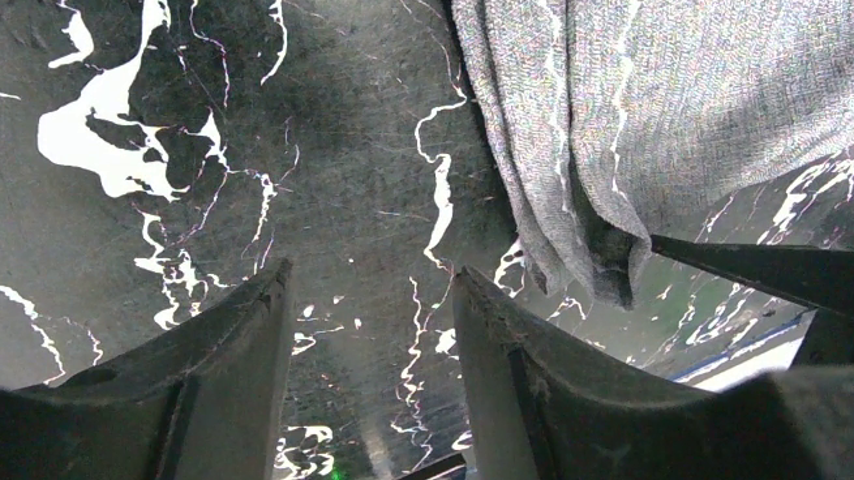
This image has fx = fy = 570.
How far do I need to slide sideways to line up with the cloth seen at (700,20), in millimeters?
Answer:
Just about 102 millimeters right.
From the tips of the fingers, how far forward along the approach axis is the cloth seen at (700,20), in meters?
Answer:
0.072 meters from the fingertips.
